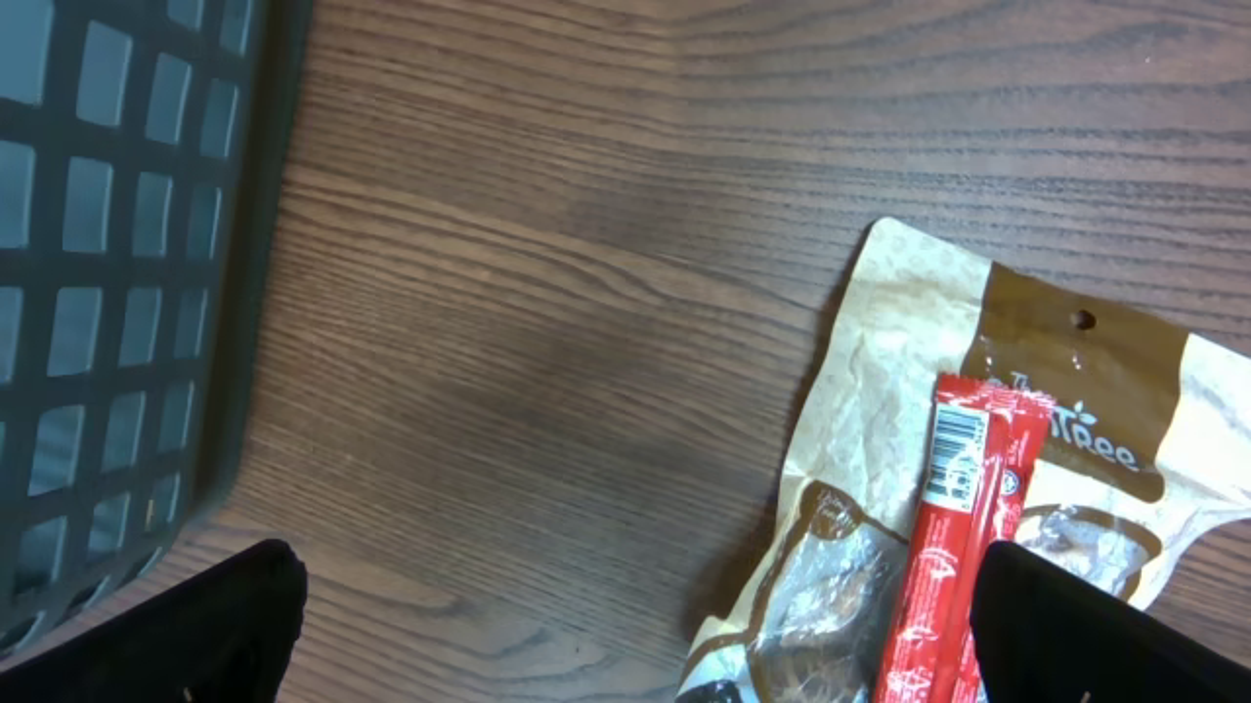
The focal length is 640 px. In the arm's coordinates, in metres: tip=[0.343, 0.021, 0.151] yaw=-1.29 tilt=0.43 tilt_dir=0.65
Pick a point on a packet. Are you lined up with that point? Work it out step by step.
Packet: pixel (1140, 485)
Going straight down, the gripper lands at: (691, 418)
Offset right in the image: about 0.149 m
Offset up in the image: about -0.012 m
Image right, in the arm's axes = (cos(yaw), sin(yaw)) = (cos(-1.29), sin(-1.29)) = (0.277, -0.961)
Image up, in the arm's axes = (-sin(yaw), cos(yaw)) = (0.961, 0.277)
Move = offset right * image right + offset up * image up = 0.149 * (0.277, -0.961) + (-0.012) * (0.961, 0.277) = (0.030, -0.147) m
Goal = tip + move = (0.343, 0.021) + (0.030, -0.147) = (0.373, -0.126) m
Distance to move = sqrt(0.030^2 + (-0.147)^2) = 0.150 m
Lined up (within 0.02 m)? 0.150 >= 0.02, so no
